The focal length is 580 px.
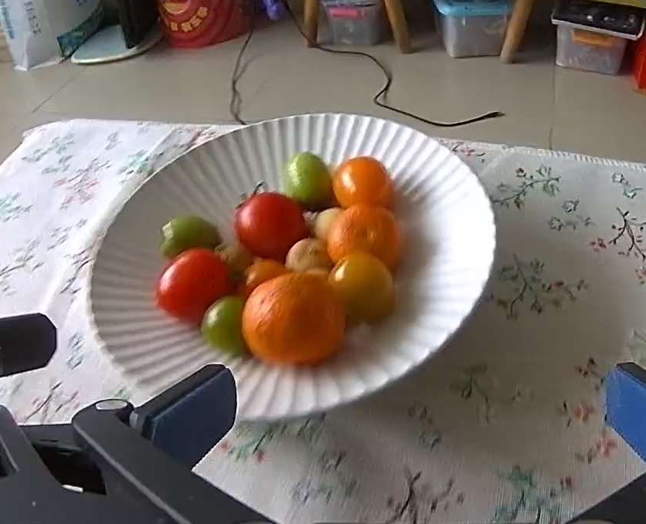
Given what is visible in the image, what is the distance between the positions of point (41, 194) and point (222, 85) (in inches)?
32.98

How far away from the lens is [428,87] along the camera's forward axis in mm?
1095

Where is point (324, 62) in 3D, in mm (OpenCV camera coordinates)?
(-4, -435, 1208)

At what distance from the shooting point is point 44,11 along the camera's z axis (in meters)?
1.35

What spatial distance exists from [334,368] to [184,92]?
1097 millimetres

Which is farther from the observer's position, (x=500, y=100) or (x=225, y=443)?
(x=500, y=100)

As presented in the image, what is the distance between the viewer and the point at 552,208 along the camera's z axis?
33.5cm

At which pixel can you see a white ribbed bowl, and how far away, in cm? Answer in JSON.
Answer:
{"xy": [448, 242], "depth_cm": 28.0}

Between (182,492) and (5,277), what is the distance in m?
0.36

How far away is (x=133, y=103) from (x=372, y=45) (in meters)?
0.56

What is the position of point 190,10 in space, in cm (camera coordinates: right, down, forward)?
(-34.3, -60.4, 129.1)

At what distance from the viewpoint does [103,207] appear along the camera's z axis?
0.39 m

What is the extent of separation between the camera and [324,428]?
0.25 m

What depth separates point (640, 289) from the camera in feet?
0.93

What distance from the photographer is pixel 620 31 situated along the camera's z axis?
95.2 cm

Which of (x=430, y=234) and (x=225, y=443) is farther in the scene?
(x=430, y=234)

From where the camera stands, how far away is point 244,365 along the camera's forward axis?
0.26 meters

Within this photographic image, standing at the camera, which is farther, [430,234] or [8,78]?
[8,78]
